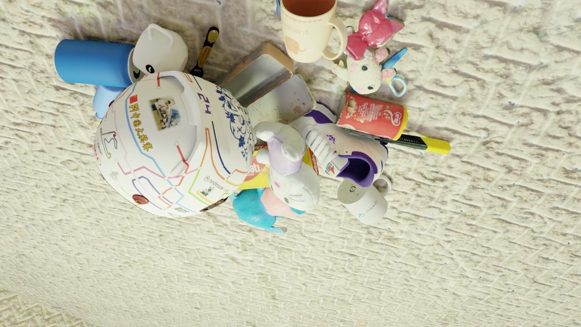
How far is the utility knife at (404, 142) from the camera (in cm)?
82.9
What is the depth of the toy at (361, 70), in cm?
71.3
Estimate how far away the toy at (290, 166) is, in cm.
82.3
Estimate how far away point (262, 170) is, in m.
0.919
